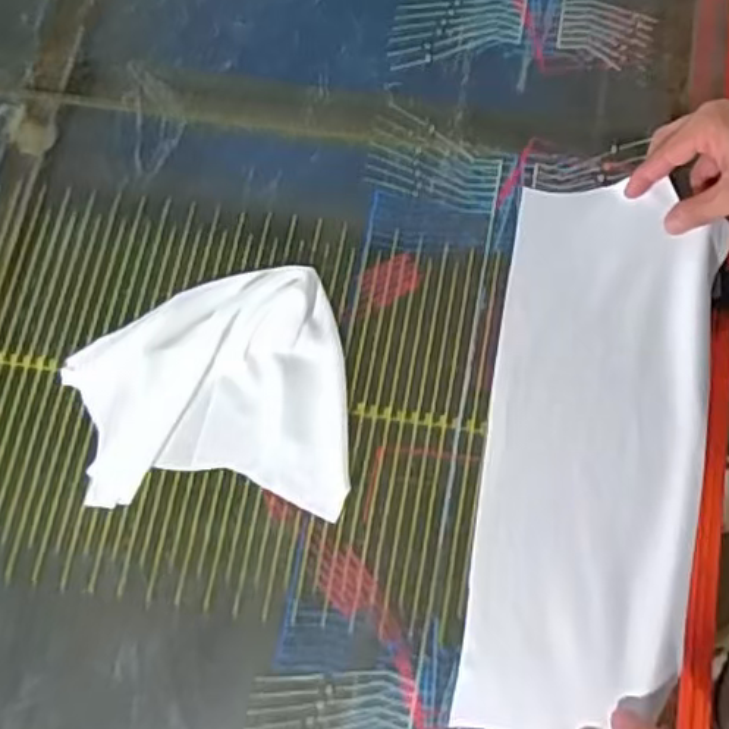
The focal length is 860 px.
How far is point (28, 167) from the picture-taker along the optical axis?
717 mm

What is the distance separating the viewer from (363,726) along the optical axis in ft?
2.026

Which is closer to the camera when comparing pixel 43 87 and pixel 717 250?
pixel 717 250

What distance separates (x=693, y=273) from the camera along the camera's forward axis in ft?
1.937

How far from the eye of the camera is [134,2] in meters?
0.720

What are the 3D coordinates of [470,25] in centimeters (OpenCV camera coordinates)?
(8.5, -27.6, 66.2)

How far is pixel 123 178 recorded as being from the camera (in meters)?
0.695

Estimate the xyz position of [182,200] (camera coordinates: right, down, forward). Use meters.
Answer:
(-0.135, -0.130, 0.682)

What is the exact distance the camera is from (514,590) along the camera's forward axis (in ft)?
1.985

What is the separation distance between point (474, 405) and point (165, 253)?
26.0 centimetres

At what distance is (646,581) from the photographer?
1.931 ft

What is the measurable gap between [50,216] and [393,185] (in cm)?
26.3

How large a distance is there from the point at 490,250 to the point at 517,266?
0.079ft

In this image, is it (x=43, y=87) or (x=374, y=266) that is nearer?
(x=374, y=266)

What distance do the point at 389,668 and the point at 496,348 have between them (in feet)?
0.722

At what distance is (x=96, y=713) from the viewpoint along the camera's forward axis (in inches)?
25.52

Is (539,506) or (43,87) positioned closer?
(539,506)

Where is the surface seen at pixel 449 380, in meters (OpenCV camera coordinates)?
(0.064, 0.009, 0.630)

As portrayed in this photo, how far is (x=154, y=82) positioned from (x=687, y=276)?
0.450 m

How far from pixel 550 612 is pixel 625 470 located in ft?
0.346

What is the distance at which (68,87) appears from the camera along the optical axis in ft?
2.348
